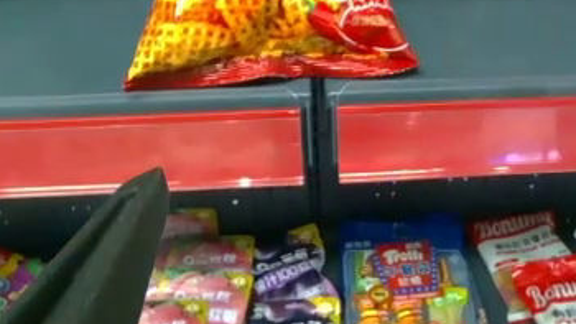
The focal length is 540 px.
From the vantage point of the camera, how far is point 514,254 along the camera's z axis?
0.640m

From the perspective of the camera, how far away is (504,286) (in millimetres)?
611

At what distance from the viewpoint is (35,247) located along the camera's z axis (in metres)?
0.714

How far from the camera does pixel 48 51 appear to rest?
0.317 metres

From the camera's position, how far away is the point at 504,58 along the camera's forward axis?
0.290 metres

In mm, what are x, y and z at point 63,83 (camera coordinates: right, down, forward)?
(-111, -38, 288)

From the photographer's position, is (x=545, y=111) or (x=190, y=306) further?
(x=190, y=306)

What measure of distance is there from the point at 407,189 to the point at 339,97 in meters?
0.433

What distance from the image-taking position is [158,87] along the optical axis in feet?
0.909

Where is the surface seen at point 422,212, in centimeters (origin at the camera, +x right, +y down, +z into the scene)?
(17.5, 6.7, 69.4)

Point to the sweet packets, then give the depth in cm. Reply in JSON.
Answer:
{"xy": [408, 319], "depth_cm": 56.7}

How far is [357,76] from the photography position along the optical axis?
0.910 ft

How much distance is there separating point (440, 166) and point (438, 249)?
0.403 metres

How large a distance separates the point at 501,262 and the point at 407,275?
0.409 ft

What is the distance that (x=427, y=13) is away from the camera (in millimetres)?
336

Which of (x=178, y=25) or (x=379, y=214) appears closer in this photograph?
(x=178, y=25)

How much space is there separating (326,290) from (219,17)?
1.396 feet

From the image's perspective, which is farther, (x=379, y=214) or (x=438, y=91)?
(x=379, y=214)
